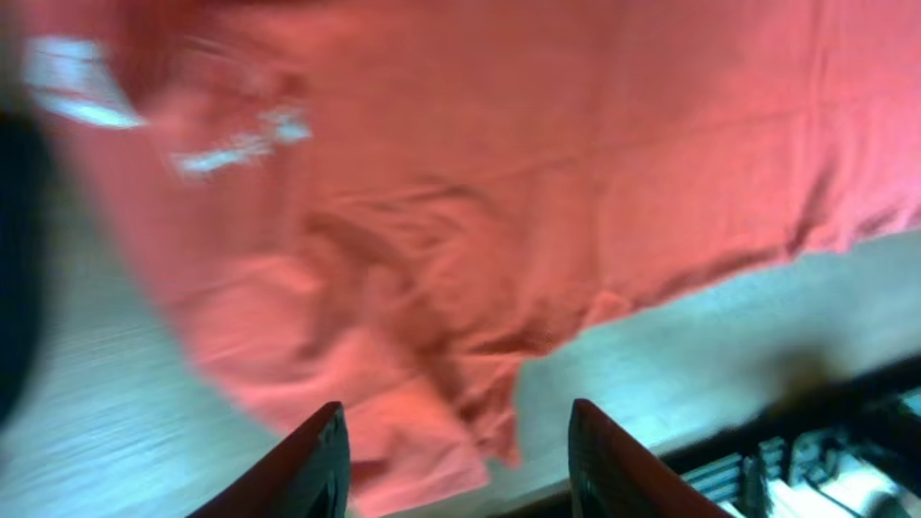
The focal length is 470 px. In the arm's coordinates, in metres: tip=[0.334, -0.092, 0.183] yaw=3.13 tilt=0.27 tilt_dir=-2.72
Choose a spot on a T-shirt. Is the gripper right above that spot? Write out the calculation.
T-shirt: pixel (410, 182)
Where the gripper would land: (379, 208)
Gap right in the image ≈ 0.019 m
Gap up in the image ≈ 0.015 m
Image right, in the arm's axes = (cos(yaw), sin(yaw)) = (cos(3.13), sin(3.13)) = (-1.000, 0.012)
Image up, in the arm's axes = (-sin(yaw), cos(yaw)) = (-0.012, -1.000)
Move = gap right × image right + gap up × image up = 0.019 × (-1.000, 0.012) + 0.015 × (-0.012, -1.000) = (-0.019, -0.015) m
New position = tip + move = (0.334, -0.092) + (-0.019, -0.015) = (0.315, -0.107) m
Distance to move = √((-0.019)² + (-0.015)²) = 0.024 m
Lined up (within 0.02 m)? 0.024 ≥ 0.02, so no
